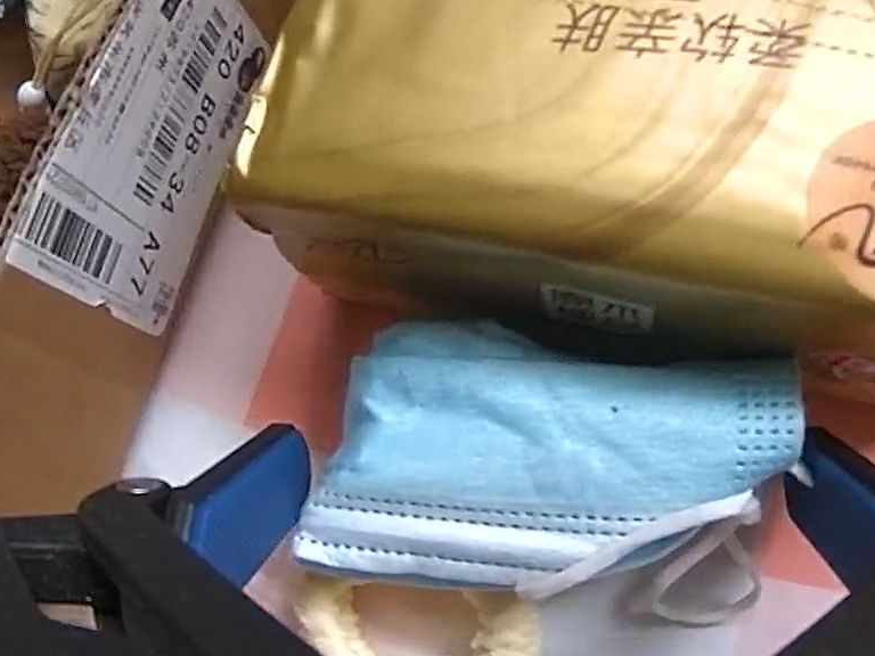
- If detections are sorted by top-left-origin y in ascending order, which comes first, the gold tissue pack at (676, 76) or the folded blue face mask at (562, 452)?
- the gold tissue pack
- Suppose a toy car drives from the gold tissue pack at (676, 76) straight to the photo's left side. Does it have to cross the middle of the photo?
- yes
